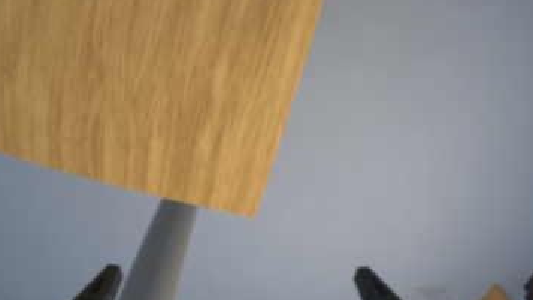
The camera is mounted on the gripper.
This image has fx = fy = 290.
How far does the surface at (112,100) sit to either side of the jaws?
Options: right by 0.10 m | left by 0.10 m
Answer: left by 0.10 m
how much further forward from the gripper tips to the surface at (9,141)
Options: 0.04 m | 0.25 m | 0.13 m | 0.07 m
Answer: 0.13 m
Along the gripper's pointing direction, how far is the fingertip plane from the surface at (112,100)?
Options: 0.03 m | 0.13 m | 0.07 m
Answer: 0.13 m
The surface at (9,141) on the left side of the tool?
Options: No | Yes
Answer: Yes
